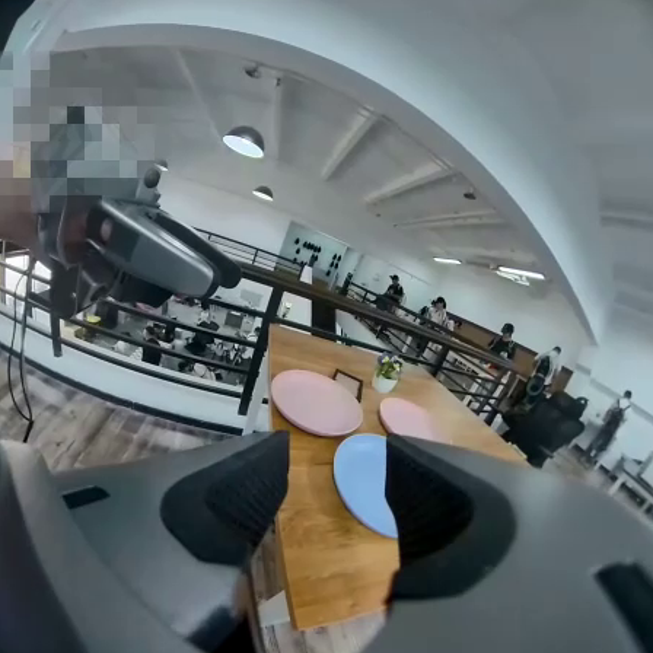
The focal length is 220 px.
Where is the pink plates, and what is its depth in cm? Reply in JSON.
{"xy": [317, 401], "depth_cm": 56.1}
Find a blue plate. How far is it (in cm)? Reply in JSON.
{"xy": [363, 484], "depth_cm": 35.9}
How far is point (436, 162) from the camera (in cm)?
270.7
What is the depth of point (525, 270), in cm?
386.0
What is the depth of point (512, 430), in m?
1.48
